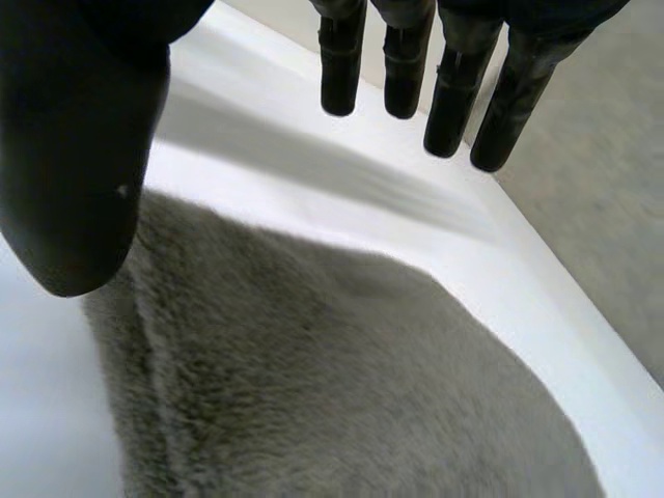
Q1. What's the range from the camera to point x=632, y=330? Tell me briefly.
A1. Depth: 592 millimetres.

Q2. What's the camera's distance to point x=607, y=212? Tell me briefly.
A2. Somewhere near 647 millimetres.

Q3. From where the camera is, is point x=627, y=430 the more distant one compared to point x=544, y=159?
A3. no

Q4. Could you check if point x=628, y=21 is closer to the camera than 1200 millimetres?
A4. yes

